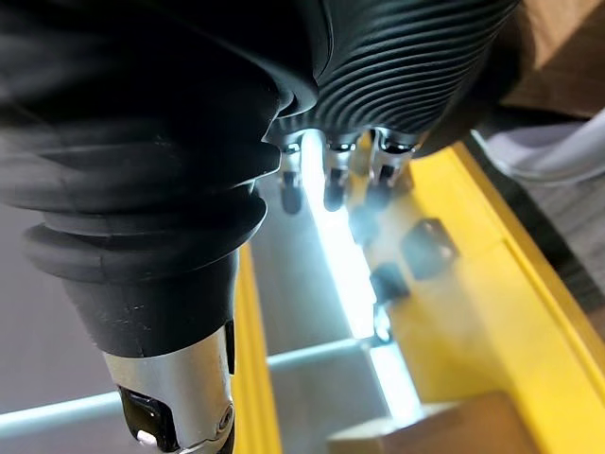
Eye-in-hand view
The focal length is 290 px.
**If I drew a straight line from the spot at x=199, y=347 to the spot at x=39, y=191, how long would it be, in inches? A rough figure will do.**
2 in

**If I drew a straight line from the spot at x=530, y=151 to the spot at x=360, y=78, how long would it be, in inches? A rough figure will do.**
8 in

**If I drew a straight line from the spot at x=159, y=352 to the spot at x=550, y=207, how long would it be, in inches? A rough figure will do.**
31 in

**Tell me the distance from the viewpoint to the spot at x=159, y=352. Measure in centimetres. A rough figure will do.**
8 cm

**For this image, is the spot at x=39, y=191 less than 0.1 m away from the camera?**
yes

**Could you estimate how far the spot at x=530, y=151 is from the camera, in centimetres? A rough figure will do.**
22 cm

